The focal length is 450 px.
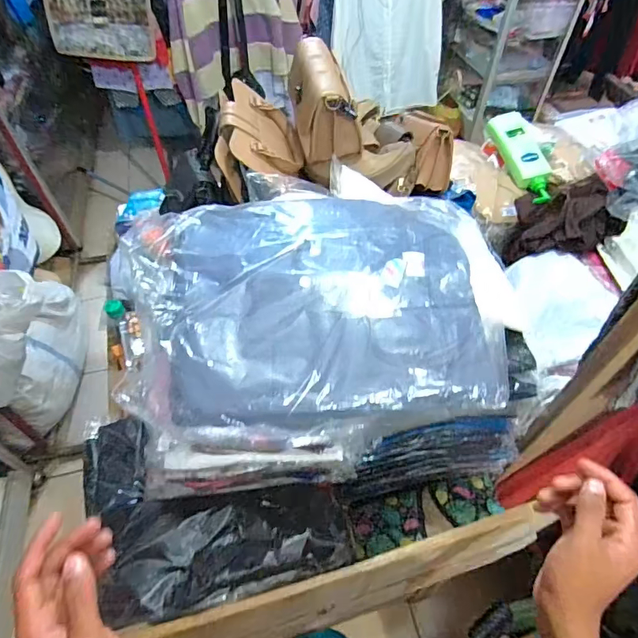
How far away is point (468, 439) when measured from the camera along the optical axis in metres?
0.750

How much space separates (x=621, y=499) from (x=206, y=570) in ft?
1.553

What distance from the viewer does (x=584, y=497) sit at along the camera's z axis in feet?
1.311

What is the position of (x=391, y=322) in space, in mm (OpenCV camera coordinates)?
(79, 4, 482)

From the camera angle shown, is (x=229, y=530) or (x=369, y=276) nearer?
(x=369, y=276)

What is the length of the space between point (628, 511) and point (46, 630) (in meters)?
0.484

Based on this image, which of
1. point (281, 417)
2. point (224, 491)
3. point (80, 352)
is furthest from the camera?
point (80, 352)

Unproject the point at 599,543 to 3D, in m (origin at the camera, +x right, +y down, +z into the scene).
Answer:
(0.242, 0.194, 0.381)

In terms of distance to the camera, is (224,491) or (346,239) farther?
(224,491)

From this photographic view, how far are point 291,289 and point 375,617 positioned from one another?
115.5 cm

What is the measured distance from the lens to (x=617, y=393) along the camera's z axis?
66.2cm

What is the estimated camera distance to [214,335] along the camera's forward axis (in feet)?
1.530

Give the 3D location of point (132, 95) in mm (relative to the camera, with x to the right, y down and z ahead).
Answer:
(-943, -1129, 2273)

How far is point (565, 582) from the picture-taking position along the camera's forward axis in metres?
0.379

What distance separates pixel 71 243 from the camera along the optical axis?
2160 mm

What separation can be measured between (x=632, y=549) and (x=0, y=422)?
153.2 centimetres

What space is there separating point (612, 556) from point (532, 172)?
0.810 m

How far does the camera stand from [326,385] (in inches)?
18.08

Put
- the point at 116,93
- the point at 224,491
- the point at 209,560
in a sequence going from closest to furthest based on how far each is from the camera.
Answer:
the point at 209,560
the point at 224,491
the point at 116,93

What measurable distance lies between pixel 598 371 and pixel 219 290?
538 mm

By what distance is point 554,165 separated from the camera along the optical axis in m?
0.980

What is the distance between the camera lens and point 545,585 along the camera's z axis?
0.391 meters

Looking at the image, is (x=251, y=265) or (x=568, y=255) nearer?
(x=251, y=265)
